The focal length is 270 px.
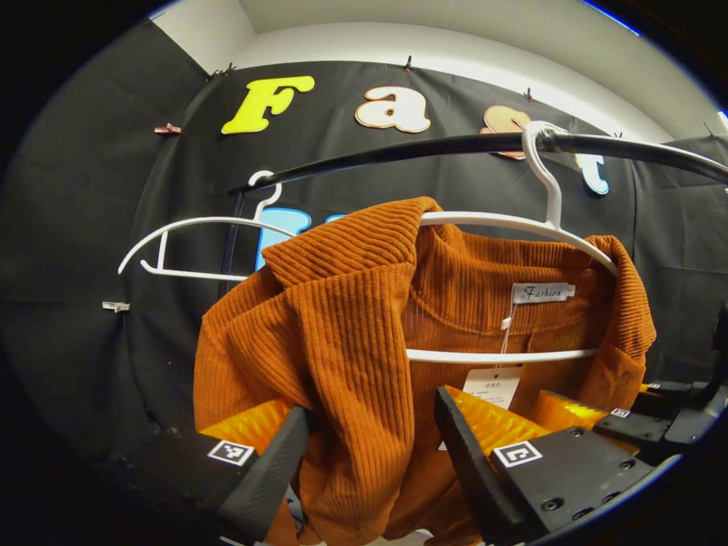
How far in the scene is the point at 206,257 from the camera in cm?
70.5

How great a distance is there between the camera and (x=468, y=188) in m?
0.669

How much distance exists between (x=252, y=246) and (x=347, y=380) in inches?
26.63

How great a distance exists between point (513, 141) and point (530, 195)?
671mm

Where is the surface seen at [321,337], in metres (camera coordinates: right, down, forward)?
(-0.018, 0.031, 0.106)

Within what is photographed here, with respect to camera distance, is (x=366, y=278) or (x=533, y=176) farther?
(x=533, y=176)

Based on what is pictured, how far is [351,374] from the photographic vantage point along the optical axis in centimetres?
10.3

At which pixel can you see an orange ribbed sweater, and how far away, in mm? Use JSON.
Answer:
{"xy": [338, 332], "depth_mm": 106}

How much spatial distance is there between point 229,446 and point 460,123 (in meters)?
0.933

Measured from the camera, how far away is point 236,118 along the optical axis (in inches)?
27.33

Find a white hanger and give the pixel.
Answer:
(510, 220)

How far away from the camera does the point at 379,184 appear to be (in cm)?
67.4

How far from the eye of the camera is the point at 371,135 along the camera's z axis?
0.677 m

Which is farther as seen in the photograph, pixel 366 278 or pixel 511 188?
pixel 511 188

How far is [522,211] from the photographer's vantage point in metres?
0.656

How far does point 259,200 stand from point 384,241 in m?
0.684

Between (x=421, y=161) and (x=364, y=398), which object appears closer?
(x=364, y=398)

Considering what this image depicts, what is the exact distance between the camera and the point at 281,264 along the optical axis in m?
0.117

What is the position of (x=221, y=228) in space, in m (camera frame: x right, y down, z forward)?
(-0.432, -0.152, 0.702)

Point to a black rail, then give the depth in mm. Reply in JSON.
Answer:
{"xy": [477, 144], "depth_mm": 160}
